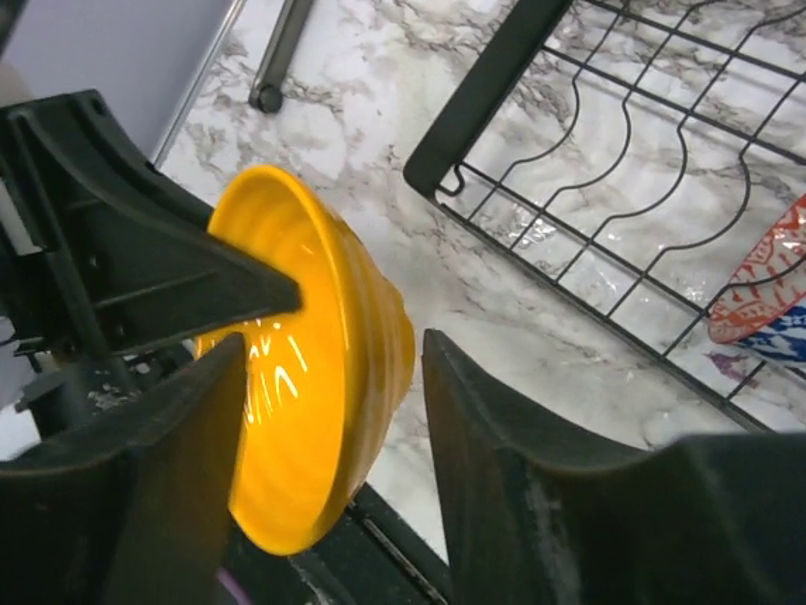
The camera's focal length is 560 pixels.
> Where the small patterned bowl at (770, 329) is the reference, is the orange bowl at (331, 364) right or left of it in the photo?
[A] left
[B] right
A
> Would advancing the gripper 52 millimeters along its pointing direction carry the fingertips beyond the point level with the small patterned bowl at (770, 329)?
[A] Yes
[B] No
A
